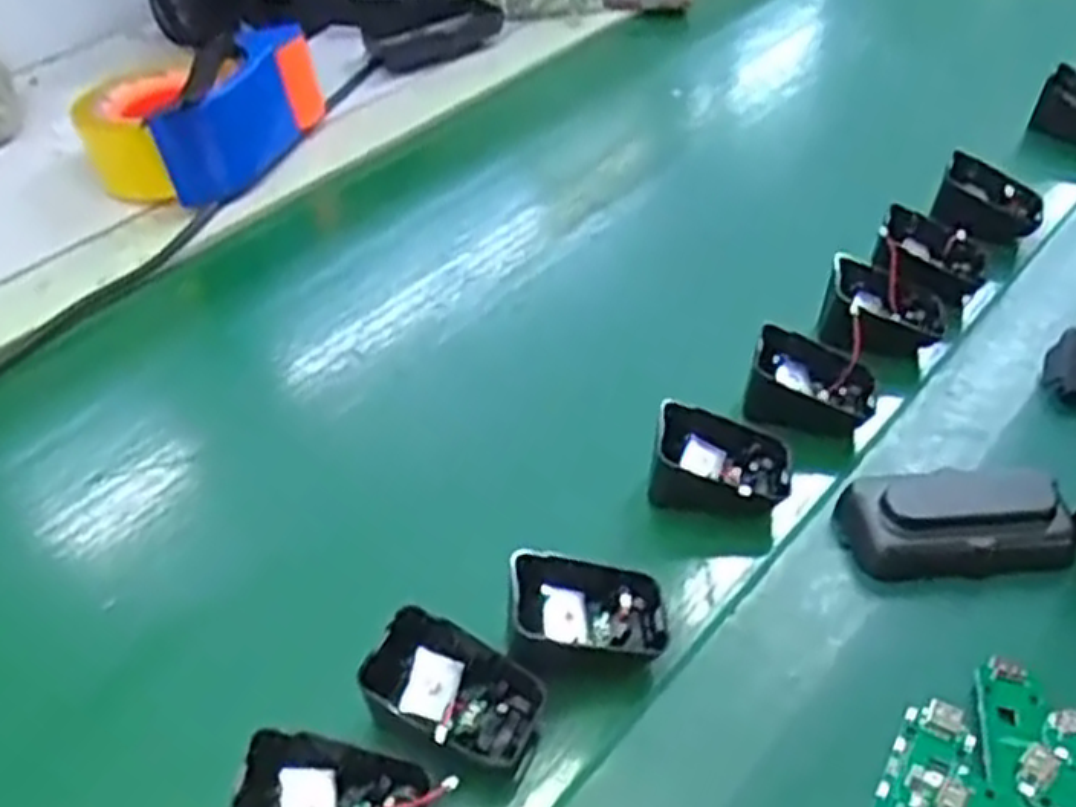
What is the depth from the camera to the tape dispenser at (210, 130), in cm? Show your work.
Edges: (92, 167), (320, 84)
Real size across the view ≈ 15.9 cm
Apparent size = √((320 - 92)² + (167 - 84)²) = 243 px
Focal length ≈ 1050 px
Distance = focal length × real size / apparent size = 1050 × 15.9 / 243 = 68.7 cm
